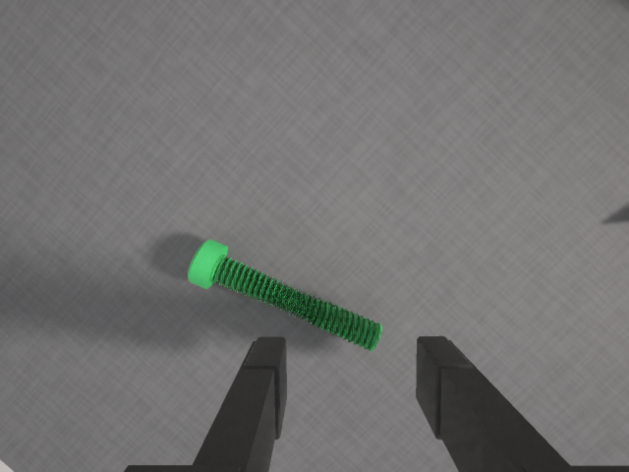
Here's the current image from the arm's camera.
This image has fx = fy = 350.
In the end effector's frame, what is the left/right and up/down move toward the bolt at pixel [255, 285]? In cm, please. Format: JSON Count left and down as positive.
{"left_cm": 3.5, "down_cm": -2.5}

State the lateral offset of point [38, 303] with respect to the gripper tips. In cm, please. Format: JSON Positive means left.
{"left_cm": 13.4}

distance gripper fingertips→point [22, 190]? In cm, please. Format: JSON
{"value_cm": 15.4}

